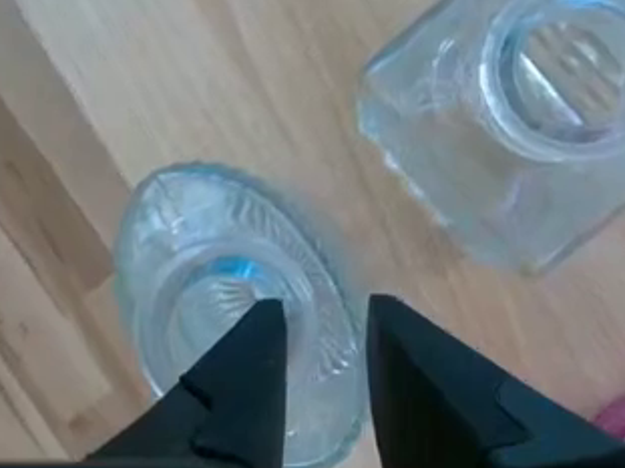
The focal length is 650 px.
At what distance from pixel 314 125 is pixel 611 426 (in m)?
0.115

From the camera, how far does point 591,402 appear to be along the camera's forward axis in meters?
0.188

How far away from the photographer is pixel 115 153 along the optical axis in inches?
7.73

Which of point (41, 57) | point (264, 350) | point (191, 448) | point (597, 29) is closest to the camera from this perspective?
point (191, 448)

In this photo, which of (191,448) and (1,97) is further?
(1,97)

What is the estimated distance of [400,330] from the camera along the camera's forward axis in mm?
93

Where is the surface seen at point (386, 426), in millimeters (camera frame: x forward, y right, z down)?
(92, 10, 27)

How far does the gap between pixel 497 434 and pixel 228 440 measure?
2.6cm

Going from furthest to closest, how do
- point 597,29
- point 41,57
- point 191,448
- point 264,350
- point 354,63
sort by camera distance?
point 41,57 → point 354,63 → point 597,29 → point 264,350 → point 191,448

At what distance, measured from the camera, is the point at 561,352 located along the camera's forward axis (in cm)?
18.8

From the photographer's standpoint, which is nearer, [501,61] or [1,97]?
[501,61]

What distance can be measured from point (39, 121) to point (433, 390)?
328 mm

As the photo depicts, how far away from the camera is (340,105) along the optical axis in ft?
0.623

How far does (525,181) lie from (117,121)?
130 mm

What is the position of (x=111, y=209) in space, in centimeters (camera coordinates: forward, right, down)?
(34.5, -10.9, -1.3)

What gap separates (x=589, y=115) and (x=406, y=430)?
2.28 inches

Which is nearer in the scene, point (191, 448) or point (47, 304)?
point (191, 448)

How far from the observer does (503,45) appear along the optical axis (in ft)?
0.374

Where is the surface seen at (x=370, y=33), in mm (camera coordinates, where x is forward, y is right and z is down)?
(189, 16, -58)

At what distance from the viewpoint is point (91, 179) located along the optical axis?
13.62 inches

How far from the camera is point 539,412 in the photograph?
0.229 ft

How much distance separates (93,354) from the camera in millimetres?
349
